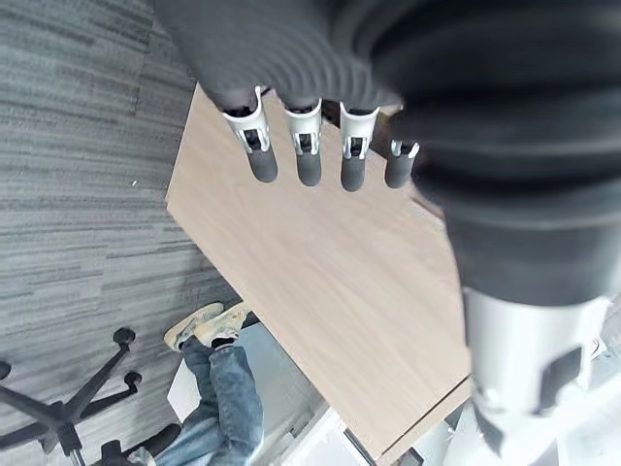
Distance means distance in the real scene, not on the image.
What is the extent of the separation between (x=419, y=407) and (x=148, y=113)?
0.879 meters

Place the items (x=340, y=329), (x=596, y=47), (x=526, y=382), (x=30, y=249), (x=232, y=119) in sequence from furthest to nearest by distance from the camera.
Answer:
(x=30, y=249) > (x=340, y=329) > (x=232, y=119) > (x=526, y=382) > (x=596, y=47)

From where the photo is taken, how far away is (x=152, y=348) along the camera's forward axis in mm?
1309

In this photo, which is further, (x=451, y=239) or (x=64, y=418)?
(x=64, y=418)

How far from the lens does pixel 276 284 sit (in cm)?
56.9

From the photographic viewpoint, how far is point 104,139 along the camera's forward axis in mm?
749

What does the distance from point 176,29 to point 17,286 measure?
1111mm

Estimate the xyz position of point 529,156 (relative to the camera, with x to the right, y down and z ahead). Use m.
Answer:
(0.034, -0.015, 0.048)

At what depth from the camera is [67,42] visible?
0.604m

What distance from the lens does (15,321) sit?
2.892ft

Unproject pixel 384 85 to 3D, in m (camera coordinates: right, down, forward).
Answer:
(0.014, -0.033, 0.062)

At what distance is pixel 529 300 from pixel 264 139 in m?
0.123

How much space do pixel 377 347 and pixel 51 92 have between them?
825mm

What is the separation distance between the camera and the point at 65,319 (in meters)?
0.976

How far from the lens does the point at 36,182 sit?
0.715 metres

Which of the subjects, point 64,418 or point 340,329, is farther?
point 64,418

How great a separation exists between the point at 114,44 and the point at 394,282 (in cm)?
76.7

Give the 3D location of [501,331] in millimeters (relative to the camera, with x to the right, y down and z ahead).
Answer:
(41, 18, 68)

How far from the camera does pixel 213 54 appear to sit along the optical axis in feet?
0.235

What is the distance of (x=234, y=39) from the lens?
2.59 inches

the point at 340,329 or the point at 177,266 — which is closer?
the point at 340,329

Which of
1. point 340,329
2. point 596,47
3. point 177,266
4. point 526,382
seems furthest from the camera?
point 177,266
